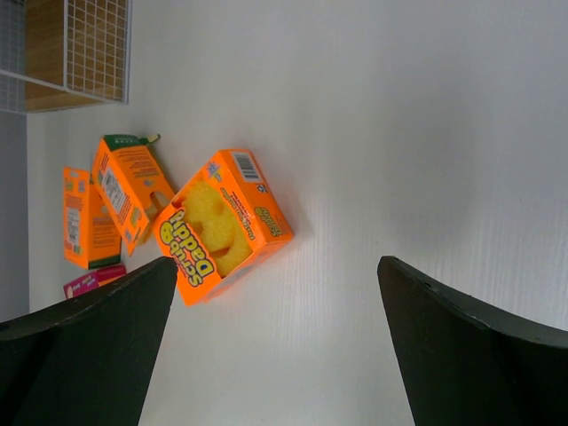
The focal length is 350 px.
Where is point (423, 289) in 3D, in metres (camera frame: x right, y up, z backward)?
(0.042, -0.022, -0.104)

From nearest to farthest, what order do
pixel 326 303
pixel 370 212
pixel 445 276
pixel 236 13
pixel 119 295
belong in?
pixel 119 295 < pixel 445 276 < pixel 370 212 < pixel 326 303 < pixel 236 13

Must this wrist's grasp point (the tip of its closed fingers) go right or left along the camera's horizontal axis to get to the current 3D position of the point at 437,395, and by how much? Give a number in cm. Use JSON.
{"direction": "right", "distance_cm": 4.6}

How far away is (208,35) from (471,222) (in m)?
0.328

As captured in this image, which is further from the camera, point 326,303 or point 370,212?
point 326,303

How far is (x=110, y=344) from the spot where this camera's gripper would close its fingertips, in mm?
72

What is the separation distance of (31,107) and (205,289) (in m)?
0.528

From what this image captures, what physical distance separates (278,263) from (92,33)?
42.5cm

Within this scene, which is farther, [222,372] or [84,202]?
[84,202]

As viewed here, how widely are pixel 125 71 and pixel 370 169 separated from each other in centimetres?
37.1

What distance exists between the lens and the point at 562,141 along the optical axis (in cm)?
21.8

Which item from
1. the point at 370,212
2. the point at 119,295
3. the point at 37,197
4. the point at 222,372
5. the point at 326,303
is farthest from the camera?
the point at 37,197

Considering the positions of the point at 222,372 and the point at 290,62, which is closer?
the point at 290,62

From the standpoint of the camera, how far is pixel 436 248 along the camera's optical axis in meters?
0.262

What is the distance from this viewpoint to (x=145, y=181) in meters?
0.394

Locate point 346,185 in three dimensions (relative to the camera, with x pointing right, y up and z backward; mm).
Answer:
(54, 26, -300)

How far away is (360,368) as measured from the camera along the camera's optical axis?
0.982ft

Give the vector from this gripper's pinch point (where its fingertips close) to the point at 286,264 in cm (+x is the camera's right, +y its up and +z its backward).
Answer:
(0.6, -2.6, -18.8)

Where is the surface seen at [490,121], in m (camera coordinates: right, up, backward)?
(0.143, 0.066, -0.239)

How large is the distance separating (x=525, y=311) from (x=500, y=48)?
0.589 feet

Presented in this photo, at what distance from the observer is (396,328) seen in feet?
0.421

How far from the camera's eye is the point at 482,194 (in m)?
0.243

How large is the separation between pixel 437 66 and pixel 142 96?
359 mm

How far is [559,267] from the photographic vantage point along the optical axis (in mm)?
221

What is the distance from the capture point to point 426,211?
0.869ft

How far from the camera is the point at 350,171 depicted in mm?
298

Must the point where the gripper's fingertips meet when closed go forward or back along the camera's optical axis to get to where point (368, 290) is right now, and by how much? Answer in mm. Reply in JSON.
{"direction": "forward", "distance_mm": 144}
